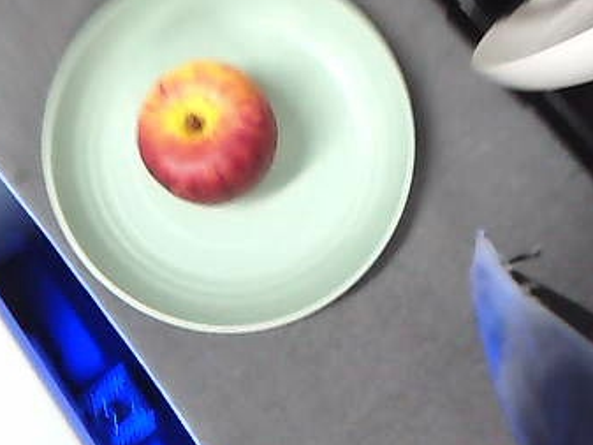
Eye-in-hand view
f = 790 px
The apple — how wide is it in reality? Around 7.1 cm.
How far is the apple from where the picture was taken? Around 38.6 cm.
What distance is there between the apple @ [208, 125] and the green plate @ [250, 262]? Around 8.9 cm.
